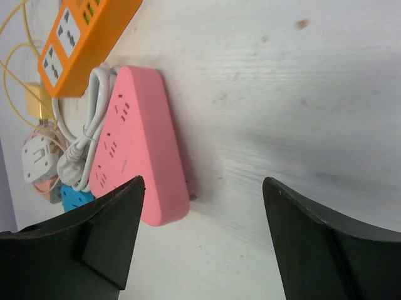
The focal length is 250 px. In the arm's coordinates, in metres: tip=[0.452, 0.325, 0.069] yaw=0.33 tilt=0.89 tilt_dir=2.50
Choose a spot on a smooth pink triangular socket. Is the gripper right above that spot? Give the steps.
Smooth pink triangular socket: at (135, 151)
Going straight down, the gripper lands at: (243, 166)
Offset right in the picture ≈ -0.077 m
Offset up in the picture ≈ 0.010 m
Picture right, in the arm's axes = (cos(yaw), sin(yaw)) = (cos(0.33), sin(0.33)) = (0.946, 0.324)
Picture up, in the arm's axes = (-sin(yaw), cos(yaw)) = (-0.324, 0.946)
Move = offset right × picture right + offset up × picture up = -0.077 × (0.946, 0.324) + 0.010 × (-0.324, 0.946) = (-0.076, -0.015) m
New position = tip + move = (0.452, 0.325) + (-0.076, -0.015) = (0.376, 0.310) m
Length of the move = √((-0.076)² + (-0.015)²) = 0.077 m
Lined up (within 0.02 m)? 0.077 ≥ 0.02, so no
